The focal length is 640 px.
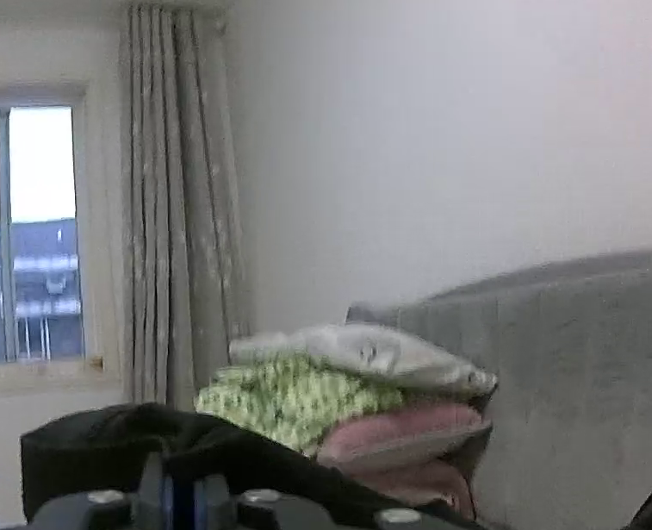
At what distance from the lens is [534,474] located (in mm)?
1202

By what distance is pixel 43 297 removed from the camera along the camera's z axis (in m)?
2.573

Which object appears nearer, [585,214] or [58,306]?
[585,214]

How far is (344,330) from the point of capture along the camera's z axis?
140.0cm

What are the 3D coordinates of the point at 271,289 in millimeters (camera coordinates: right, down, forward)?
(-218, 97, 2577)

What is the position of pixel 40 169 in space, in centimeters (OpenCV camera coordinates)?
(-125.6, -44.5, 263.9)

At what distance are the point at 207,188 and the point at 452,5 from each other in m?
1.455

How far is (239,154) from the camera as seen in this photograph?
2814 millimetres

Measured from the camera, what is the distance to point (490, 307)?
4.733 ft

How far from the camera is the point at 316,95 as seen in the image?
2.236 metres

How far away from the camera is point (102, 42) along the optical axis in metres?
2.686

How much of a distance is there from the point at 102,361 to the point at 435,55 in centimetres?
181.0

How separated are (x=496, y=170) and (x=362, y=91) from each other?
2.123 feet

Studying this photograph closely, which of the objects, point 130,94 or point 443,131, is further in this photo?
point 130,94

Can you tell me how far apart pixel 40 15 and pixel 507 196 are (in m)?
2.216

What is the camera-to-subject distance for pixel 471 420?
1318 mm

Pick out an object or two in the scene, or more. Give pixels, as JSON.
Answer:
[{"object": "black garment", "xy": [255, 466]}]

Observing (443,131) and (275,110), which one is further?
(275,110)
